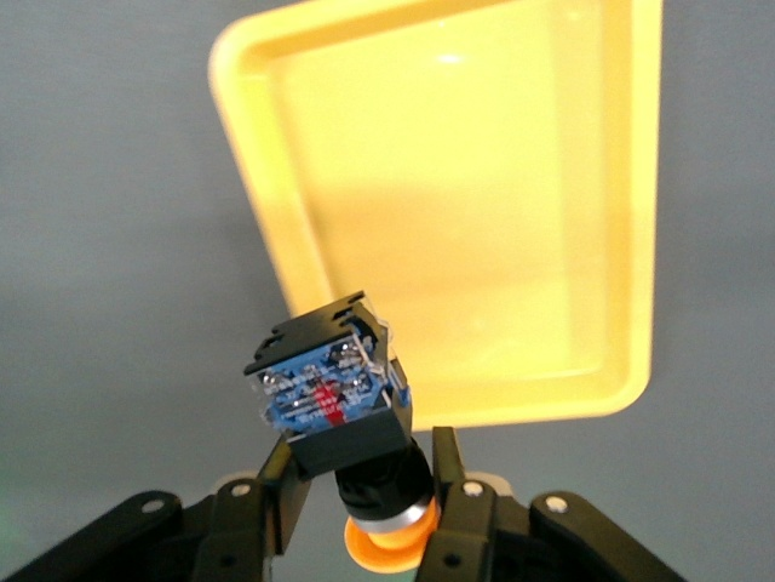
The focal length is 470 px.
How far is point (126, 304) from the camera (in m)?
0.426
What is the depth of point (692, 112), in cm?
30.1
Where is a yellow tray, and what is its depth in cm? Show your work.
Pixel: (445, 158)
Edges: (256, 214), (654, 214)
Span in pixels = 654 - 256 = 398 px
Physical span ≈ 27.1 cm
Distance from the camera = focal length × physical span / span in pixels = 470 × 27.1 / 398 = 32.0 cm
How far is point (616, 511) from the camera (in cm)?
47.8
